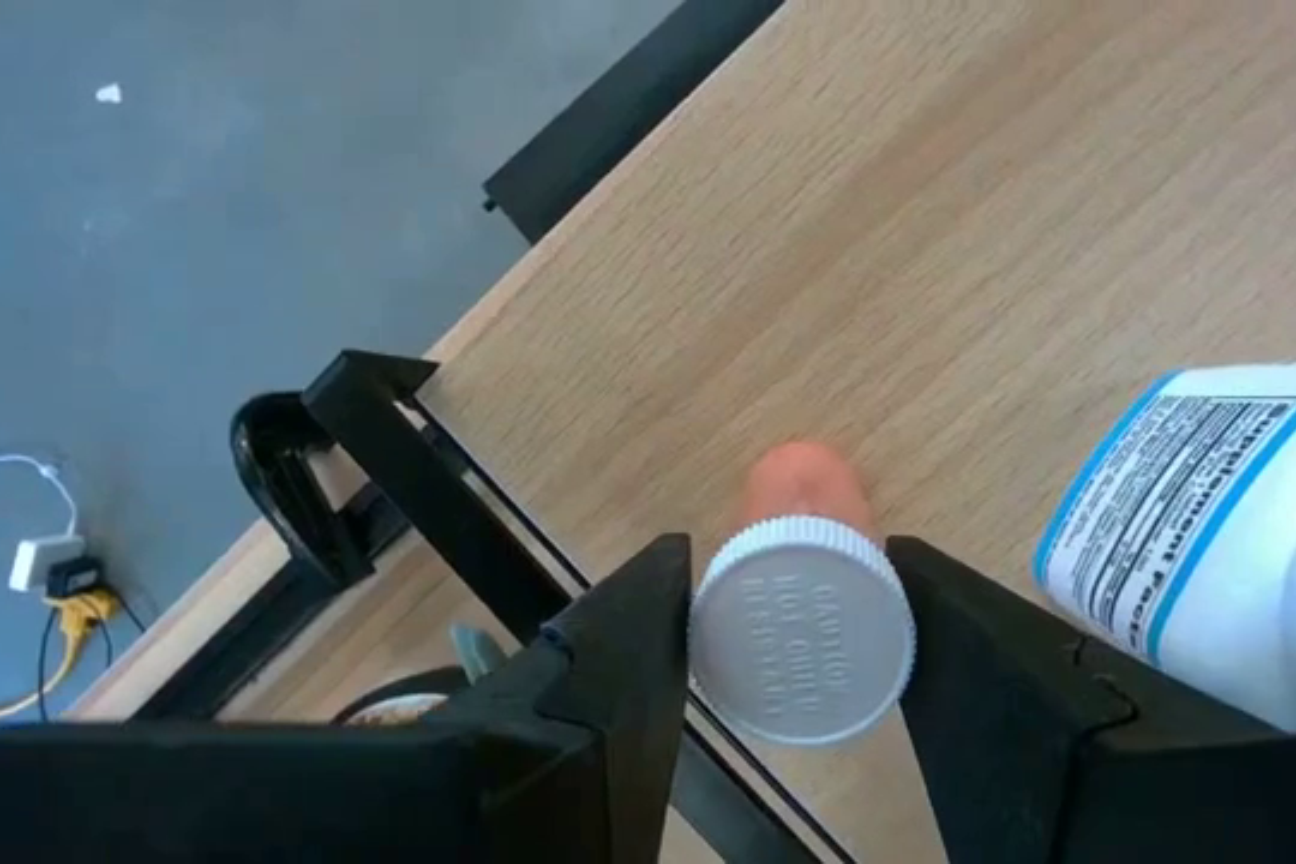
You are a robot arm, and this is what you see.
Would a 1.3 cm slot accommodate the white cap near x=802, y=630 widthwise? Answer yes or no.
No.
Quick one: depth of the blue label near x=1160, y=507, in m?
0.094 m.
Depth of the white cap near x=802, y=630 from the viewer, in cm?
8.8 cm.
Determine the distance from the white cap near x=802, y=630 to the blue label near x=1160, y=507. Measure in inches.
1.8 in.
